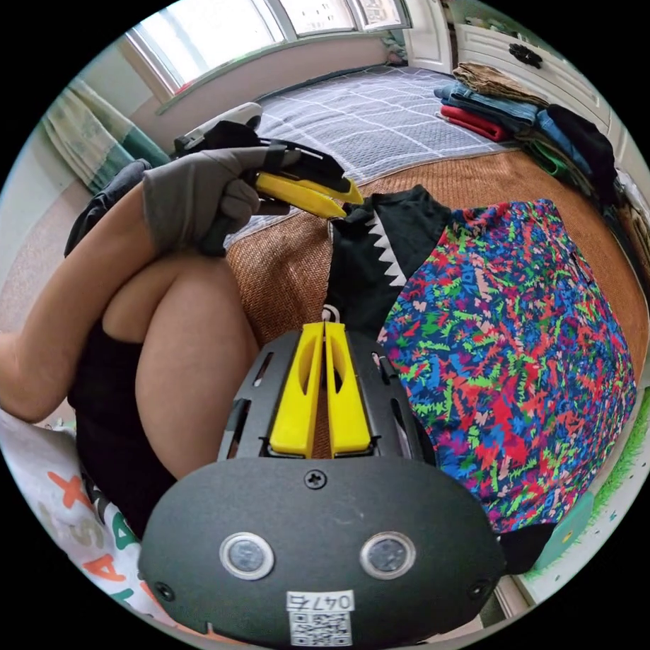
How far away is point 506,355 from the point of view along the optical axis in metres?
0.183

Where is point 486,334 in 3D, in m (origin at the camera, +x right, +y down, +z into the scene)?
(0.203, 0.011, 0.201)

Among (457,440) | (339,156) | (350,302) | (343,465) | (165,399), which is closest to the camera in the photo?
(343,465)

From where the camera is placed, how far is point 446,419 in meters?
0.181

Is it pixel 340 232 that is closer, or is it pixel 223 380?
pixel 223 380

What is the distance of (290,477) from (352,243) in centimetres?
31.2

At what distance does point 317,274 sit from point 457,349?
0.222m

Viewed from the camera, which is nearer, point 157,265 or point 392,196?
point 157,265

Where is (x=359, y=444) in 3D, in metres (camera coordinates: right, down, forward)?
(0.011, 0.040, 0.059)

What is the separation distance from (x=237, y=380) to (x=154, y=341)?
8.6 cm

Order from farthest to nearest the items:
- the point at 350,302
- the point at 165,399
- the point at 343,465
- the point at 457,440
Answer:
the point at 350,302 > the point at 457,440 > the point at 165,399 > the point at 343,465

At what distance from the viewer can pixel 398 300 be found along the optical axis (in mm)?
254

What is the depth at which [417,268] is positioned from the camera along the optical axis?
0.855ft

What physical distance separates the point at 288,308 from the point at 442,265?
23.4cm

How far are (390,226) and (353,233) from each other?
6.1 cm

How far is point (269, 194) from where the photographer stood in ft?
0.689

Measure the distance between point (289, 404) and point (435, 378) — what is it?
19.5cm

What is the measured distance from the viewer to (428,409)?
7.60 inches

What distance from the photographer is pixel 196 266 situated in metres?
0.188

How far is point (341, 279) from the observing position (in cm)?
28.4

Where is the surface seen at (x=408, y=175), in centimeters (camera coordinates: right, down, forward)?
(17.5, -32.1, 33.2)

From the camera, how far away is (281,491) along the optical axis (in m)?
0.041
